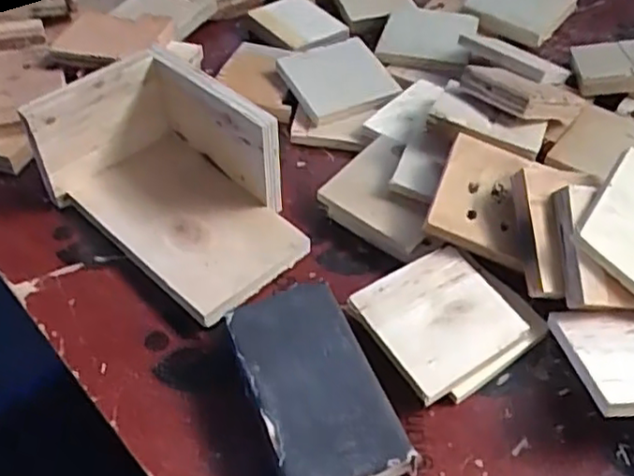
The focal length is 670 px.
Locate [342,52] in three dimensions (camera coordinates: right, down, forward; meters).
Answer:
(0.022, -0.163, 0.595)

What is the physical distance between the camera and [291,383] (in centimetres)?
40.1

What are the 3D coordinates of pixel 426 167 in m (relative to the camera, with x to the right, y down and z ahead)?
(0.087, -0.056, 0.535)

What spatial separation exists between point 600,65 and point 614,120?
103mm

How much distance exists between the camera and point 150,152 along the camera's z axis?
54.2 cm

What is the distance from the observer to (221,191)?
528 mm

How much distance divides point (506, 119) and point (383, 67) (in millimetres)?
125

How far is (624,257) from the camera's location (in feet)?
1.505

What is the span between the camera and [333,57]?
59.7cm

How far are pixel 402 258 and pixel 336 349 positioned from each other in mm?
105

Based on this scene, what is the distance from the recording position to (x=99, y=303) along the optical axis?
0.478 metres

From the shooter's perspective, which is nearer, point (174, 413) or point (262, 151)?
point (174, 413)

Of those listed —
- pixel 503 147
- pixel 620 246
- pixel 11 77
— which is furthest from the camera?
pixel 11 77

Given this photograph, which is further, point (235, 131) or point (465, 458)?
point (235, 131)

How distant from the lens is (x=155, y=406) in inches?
16.98

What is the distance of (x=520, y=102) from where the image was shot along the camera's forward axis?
541 millimetres

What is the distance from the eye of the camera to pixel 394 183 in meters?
0.522

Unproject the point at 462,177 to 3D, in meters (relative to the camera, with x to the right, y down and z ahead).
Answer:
(0.107, -0.044, 0.496)

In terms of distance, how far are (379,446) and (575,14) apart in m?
0.547

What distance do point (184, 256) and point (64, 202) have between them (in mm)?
120

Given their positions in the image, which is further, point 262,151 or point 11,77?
point 11,77

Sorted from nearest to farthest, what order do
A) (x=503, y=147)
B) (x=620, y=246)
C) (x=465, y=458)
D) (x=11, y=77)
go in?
(x=465, y=458) → (x=620, y=246) → (x=503, y=147) → (x=11, y=77)
